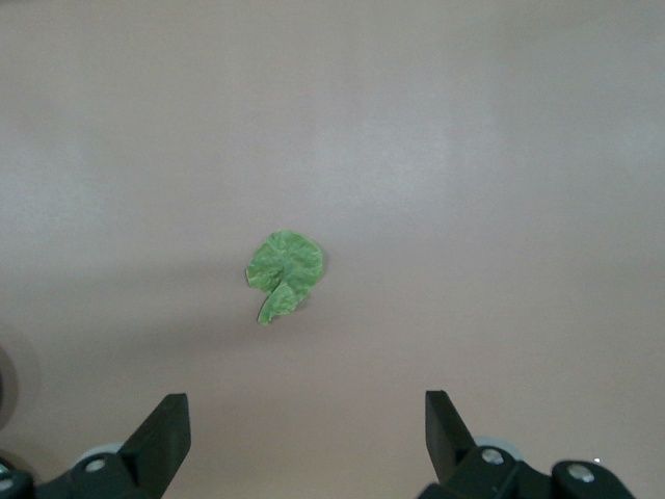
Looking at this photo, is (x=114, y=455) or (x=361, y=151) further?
(x=361, y=151)

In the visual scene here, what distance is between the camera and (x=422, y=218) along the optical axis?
0.61 metres

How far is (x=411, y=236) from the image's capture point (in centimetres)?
61.5

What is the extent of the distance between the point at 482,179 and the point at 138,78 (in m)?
0.53

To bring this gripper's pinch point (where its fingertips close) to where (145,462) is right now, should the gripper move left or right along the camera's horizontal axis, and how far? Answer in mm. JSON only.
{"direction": "left", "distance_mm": 44}

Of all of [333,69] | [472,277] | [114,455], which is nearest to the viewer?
[114,455]

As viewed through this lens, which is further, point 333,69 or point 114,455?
point 333,69

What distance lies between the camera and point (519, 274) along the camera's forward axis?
2.057ft

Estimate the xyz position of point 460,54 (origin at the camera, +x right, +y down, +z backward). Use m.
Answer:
(0.185, -0.290, -0.589)

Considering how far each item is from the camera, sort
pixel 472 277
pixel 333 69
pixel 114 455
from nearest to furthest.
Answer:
pixel 114 455, pixel 333 69, pixel 472 277

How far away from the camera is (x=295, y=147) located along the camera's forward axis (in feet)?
1.95

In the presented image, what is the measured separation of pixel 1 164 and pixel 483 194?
28.16 inches

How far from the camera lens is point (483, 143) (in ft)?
1.98

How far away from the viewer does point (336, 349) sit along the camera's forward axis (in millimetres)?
629

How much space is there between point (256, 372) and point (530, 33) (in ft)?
2.16

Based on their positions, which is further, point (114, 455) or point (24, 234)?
point (24, 234)

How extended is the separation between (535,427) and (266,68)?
0.71m

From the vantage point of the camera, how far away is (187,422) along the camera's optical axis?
152mm

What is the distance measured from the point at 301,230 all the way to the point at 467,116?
30.0cm

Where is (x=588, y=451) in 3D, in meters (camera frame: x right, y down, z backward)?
(0.421, 0.333, -0.662)

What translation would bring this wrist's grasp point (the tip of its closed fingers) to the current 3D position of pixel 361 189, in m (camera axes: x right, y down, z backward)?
(0.050, -0.152, -0.441)

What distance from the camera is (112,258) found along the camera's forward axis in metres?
0.60

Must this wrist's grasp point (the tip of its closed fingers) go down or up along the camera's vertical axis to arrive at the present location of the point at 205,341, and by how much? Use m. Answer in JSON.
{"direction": "down", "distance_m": 0.080}

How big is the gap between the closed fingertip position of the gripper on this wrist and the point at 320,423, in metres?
0.52

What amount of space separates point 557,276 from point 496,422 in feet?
0.84

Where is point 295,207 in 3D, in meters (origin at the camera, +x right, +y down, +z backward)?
(-0.059, -0.066, -0.604)

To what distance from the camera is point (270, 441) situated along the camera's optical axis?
25.20 inches
